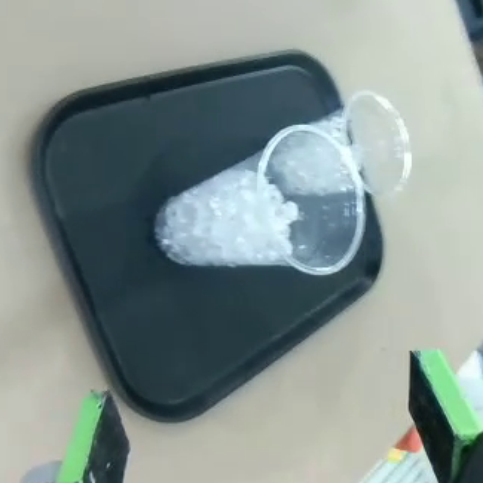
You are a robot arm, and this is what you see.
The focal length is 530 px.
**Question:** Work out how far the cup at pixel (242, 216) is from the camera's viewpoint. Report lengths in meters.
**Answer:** 0.329m

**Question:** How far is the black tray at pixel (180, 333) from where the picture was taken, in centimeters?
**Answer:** 43.5cm

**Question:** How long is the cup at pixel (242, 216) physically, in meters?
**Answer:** 0.129m

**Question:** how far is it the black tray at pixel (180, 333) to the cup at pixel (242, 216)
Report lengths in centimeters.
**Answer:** 15.1cm

